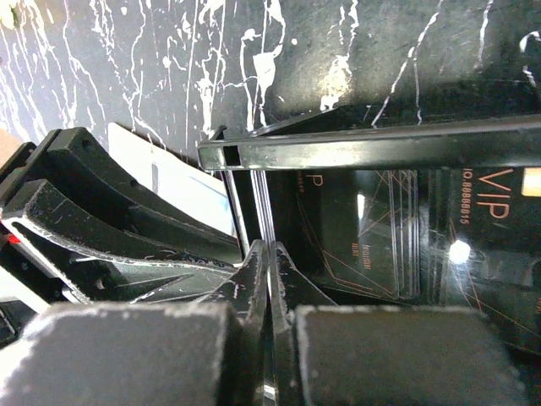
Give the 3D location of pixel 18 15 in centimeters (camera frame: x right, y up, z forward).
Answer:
(-23.4, 17.5, 30.1)

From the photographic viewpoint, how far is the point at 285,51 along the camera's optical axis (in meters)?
0.170

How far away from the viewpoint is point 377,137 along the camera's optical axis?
8.3cm

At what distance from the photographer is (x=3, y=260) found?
5.46 inches

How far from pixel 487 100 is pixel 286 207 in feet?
0.320

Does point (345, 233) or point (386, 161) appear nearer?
point (386, 161)

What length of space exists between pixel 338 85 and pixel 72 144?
13.2 cm

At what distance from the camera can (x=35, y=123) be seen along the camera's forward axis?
0.364 meters

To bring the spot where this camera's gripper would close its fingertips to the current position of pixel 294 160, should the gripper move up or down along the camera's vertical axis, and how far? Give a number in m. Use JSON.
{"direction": "up", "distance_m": 0.033}

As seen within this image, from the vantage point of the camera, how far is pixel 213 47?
19.4 cm

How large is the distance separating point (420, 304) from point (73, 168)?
0.190 metres

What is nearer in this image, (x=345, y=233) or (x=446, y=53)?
(x=446, y=53)

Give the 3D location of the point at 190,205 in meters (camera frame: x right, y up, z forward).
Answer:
(-0.064, 0.001, 0.255)

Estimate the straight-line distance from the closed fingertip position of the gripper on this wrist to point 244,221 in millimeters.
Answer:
18

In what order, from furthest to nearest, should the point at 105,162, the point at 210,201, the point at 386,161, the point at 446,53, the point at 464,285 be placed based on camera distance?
1. the point at 210,201
2. the point at 105,162
3. the point at 464,285
4. the point at 446,53
5. the point at 386,161

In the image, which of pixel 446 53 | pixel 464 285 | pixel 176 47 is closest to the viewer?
pixel 446 53

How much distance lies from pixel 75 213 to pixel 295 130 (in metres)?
0.105

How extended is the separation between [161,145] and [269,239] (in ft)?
0.493

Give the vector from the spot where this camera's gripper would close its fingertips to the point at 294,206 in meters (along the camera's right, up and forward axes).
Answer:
(0.013, 0.019, 0.032)

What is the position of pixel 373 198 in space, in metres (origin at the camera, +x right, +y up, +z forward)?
(0.049, 0.004, 0.164)

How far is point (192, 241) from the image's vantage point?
0.194 metres

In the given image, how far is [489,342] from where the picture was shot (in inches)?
1.27

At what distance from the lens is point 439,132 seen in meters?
0.075

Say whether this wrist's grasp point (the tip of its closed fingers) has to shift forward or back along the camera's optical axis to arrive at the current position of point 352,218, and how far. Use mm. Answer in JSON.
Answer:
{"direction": "forward", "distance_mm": 25}

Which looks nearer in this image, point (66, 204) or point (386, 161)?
point (386, 161)

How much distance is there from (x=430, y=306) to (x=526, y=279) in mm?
46

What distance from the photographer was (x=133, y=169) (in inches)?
11.09
